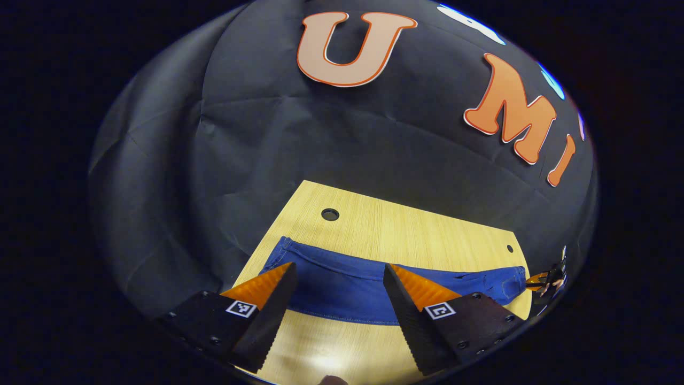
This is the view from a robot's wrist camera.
### I want to know how far pixel [370, 90] is from the camera.
a: 0.624m b: 0.443m c: 0.223m d: 0.314m
d

### How far does the camera sit from pixel [360, 132]?
a: 0.418m b: 0.254m
a

### Depth reading at pixel [467, 256]?
a: 0.447m b: 0.277m
a

### What's the distance from my viewpoint to pixel [375, 182]?
a: 0.329m b: 0.555m
b

### Between pixel [481, 251] and pixel [273, 312], which is nearer the lens?
a: pixel [481, 251] b: pixel [273, 312]
b

### Work out how far pixel [370, 90] is from pixel [375, 182].
a: 0.330m b: 0.172m
a

### Work out how far pixel [273, 312] is from pixel [481, 251].
a: 0.708m b: 0.436m
a

